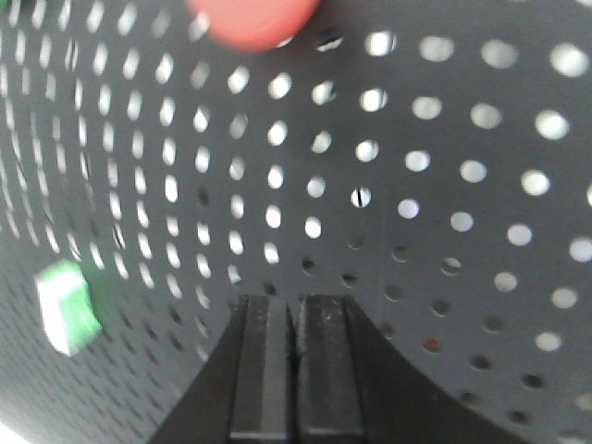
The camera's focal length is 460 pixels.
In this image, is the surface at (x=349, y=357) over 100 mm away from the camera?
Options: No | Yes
No

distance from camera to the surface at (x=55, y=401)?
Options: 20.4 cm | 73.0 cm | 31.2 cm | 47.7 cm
31.2 cm

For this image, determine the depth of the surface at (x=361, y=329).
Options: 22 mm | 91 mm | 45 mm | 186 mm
91 mm

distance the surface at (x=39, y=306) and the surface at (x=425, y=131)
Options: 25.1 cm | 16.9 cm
25.1 cm

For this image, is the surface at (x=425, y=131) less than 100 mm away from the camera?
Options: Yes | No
No

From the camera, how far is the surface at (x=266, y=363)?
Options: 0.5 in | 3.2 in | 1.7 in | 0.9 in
3.2 in

